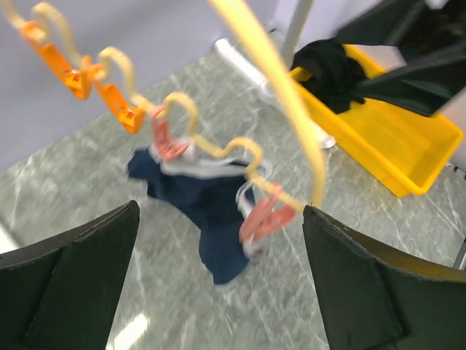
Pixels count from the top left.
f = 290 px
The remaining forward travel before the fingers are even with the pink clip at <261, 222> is 4.0 cm.
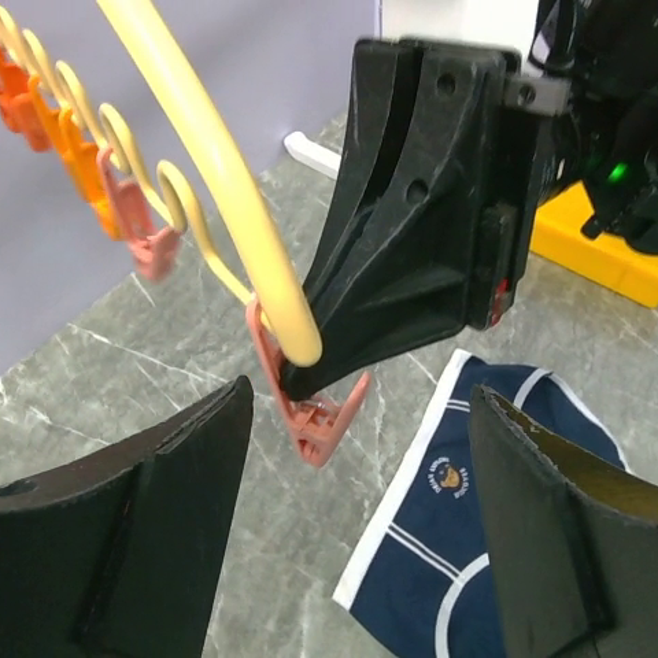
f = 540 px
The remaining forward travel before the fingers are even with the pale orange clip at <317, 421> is 1.2 cm.
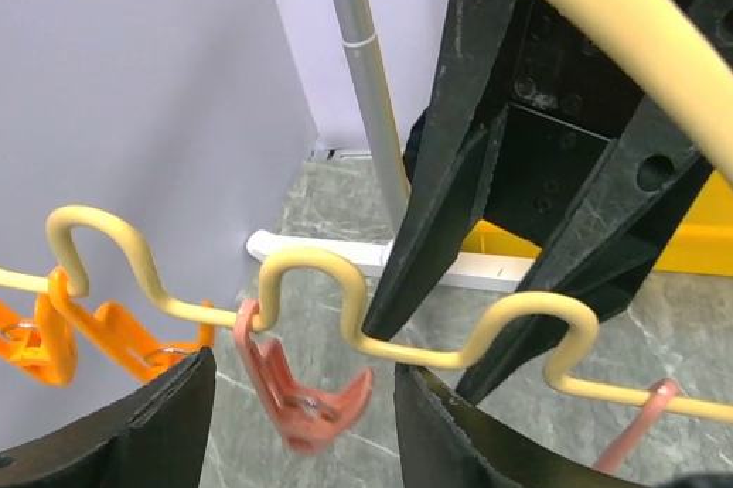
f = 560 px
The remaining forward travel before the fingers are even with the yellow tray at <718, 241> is 24.0 cm.
